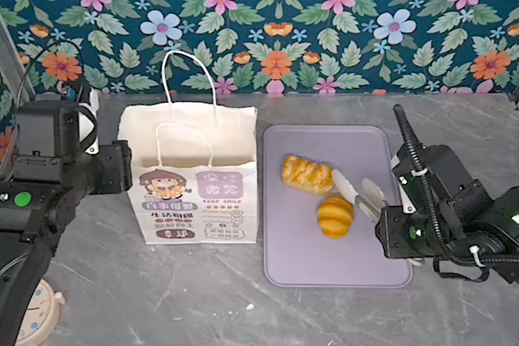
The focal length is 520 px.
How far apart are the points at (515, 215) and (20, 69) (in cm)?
108.1
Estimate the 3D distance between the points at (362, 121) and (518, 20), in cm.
38.7
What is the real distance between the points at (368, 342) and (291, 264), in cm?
18.5
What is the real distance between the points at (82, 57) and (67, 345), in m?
0.629
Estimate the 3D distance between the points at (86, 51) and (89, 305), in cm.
56.1
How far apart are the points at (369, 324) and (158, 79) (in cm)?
71.5
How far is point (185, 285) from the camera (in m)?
0.945
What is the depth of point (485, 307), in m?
0.914
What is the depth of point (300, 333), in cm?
88.9
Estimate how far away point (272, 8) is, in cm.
109.6
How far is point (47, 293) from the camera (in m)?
0.903
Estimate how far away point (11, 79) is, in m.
1.201
